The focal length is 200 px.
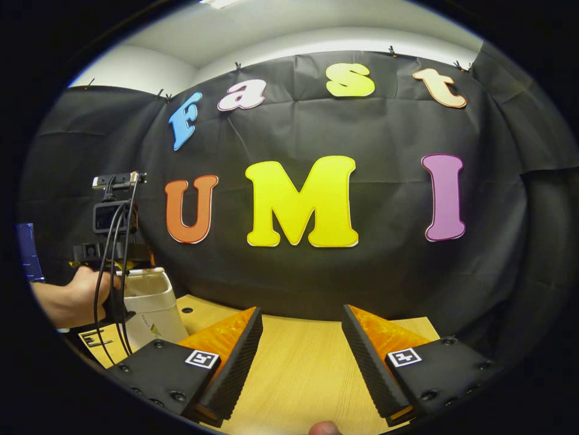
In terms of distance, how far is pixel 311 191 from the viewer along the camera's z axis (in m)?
0.59

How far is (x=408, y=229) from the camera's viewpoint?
49.5 centimetres

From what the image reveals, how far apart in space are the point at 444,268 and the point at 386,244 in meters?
0.24

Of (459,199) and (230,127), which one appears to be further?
(230,127)

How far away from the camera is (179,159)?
80.4 centimetres

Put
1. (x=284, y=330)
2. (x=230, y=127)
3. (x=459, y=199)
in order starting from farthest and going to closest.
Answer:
(x=230, y=127) > (x=284, y=330) > (x=459, y=199)

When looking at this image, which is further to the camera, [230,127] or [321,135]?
[230,127]

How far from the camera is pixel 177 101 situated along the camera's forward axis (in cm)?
86.8

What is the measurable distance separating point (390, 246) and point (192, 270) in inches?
30.82

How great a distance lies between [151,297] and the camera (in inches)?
12.51

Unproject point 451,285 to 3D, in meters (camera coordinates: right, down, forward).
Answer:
(0.556, 0.264, 0.451)

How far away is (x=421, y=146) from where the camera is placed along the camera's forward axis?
478 mm

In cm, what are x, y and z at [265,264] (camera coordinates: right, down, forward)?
(-8.6, 18.5, 64.7)

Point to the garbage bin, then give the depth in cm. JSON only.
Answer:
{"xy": [154, 308], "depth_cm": 31.7}

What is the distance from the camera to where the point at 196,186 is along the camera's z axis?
0.75 m

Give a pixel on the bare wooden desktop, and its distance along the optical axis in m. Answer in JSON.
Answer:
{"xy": [302, 362], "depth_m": 0.397}

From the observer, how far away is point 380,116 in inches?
20.95

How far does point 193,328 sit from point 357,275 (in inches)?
25.16

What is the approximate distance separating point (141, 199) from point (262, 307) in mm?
955
